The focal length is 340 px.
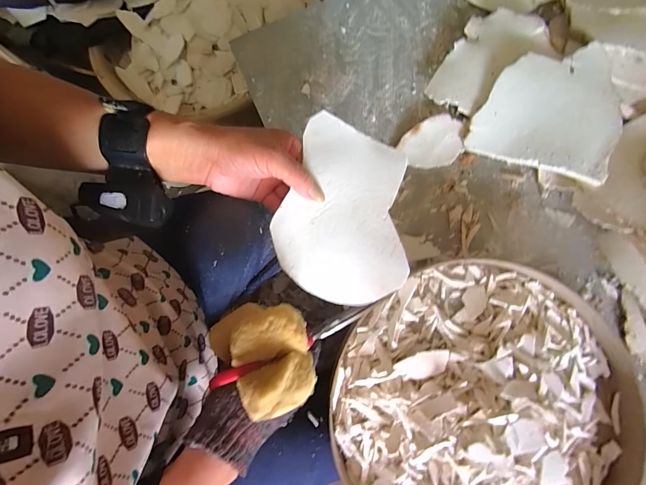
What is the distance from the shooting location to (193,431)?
0.263 m

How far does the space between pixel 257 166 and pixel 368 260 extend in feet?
0.433

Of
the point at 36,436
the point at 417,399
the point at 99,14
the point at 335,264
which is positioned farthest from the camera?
the point at 99,14

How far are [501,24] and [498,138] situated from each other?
16.2 cm

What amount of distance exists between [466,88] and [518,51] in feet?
0.244

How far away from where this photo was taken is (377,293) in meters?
0.321

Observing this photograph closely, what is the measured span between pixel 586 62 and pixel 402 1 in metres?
0.249

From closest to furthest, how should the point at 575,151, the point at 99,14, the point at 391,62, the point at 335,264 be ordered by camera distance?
1. the point at 335,264
2. the point at 575,151
3. the point at 391,62
4. the point at 99,14

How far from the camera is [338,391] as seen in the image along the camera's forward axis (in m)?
0.364

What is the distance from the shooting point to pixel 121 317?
0.802ft

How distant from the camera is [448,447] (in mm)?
349

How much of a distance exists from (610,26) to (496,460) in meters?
0.534

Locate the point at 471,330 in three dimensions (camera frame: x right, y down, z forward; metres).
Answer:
(0.165, 0.097, 0.379)

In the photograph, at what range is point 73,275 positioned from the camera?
0.629 feet

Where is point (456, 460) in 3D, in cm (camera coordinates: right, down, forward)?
(13.4, 22.0, 34.5)

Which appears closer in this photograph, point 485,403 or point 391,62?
point 485,403

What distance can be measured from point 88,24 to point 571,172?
1023mm

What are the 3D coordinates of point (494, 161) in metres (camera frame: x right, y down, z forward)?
(0.214, -0.100, 0.427)

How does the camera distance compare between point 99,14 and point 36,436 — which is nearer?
point 36,436

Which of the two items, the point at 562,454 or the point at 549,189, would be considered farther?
the point at 549,189

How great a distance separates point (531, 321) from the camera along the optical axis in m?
0.373

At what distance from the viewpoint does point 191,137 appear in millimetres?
281

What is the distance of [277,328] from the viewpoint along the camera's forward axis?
262mm
